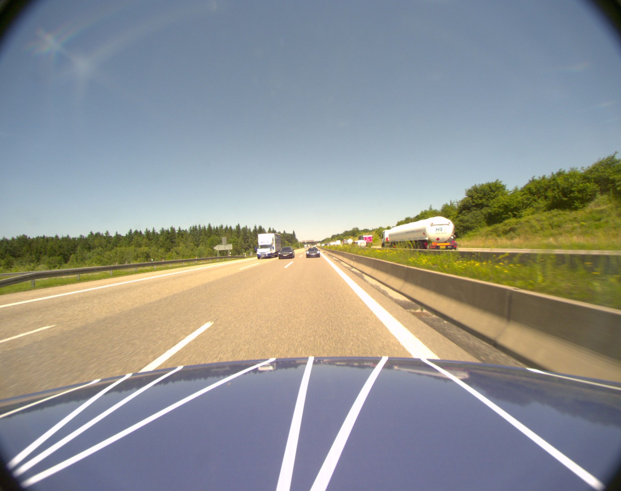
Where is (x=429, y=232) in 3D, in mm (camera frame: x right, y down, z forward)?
(10356, -1379, 19190)

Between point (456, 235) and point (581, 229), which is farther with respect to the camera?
point (581, 229)

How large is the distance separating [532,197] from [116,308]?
46.0 m

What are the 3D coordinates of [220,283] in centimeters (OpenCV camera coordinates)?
(-444, 171, 1059)

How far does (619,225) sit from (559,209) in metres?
9.09

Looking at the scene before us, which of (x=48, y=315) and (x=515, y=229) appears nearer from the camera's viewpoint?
(x=48, y=315)

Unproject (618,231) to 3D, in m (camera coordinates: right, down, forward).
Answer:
(25.89, -1.37, 18.38)

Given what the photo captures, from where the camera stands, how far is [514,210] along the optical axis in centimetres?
3194

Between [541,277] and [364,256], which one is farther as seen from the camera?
[364,256]

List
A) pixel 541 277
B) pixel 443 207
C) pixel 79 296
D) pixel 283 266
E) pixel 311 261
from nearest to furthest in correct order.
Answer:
pixel 541 277 < pixel 79 296 < pixel 283 266 < pixel 311 261 < pixel 443 207

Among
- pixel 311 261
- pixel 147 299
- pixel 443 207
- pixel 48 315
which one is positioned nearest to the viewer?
pixel 48 315

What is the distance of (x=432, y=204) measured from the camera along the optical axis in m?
62.9

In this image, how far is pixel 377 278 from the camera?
29.7 ft

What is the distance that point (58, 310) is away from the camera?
6438mm

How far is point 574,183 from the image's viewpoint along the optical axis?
2542 cm

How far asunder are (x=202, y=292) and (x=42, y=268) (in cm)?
3982

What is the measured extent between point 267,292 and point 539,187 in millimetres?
41829

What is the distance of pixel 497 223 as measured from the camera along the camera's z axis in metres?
34.2

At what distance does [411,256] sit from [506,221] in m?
34.5

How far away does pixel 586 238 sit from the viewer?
20.1 meters

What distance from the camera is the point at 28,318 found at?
5755mm

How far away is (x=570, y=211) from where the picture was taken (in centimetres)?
2528

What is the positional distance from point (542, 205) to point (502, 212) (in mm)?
4372
